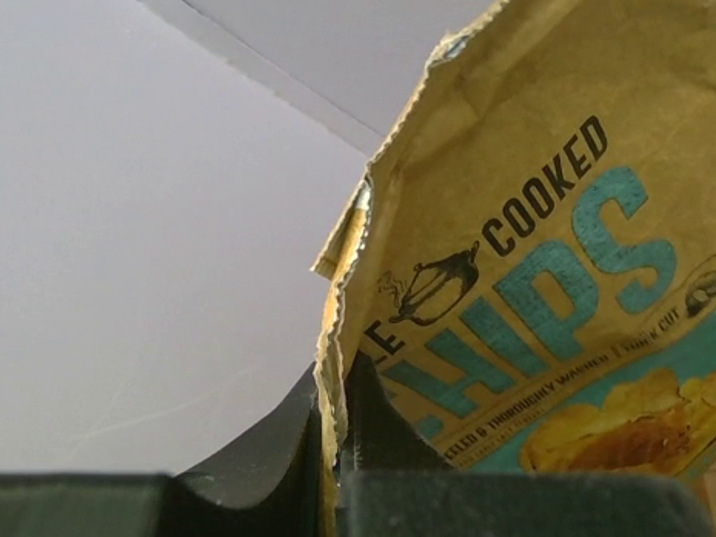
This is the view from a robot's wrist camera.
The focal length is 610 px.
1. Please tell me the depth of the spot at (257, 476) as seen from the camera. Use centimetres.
7.4 cm
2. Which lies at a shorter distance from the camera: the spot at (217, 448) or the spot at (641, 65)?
the spot at (641, 65)
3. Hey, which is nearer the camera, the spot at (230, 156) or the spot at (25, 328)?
the spot at (25, 328)
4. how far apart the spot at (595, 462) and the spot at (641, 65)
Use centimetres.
13.4 cm
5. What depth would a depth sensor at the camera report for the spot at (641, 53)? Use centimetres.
13.1 cm
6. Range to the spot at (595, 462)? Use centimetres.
20.4 cm
